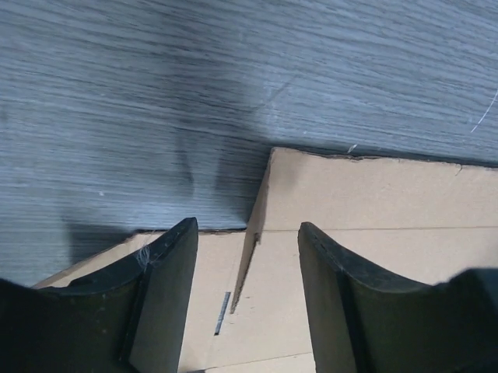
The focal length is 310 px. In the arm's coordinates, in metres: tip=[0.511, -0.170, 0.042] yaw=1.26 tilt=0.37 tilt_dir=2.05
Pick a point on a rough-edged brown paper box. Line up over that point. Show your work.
Rough-edged brown paper box: pixel (421, 219)
Where the gripper would land: (234, 195)
Offset right in the picture ≈ 0.139 m
Offset up in the picture ≈ -0.046 m
Picture right, in the arm's axes = (cos(yaw), sin(yaw)) = (cos(1.26), sin(1.26)) = (0.306, 0.952)
Picture up, in the arm's axes = (-sin(yaw), cos(yaw)) = (-0.952, 0.306)
Move = offset right * picture right + offset up * picture up = 0.139 * (0.306, 0.952) + (-0.046) * (-0.952, 0.306) = (0.086, 0.118) m
New position = tip + move = (0.511, -0.170) + (0.086, 0.118) = (0.597, -0.052) m
Distance to move = sqrt(0.086^2 + 0.118^2) = 0.146 m
Lined up before the move (within 0.02 m)? 0.146 >= 0.02, so no
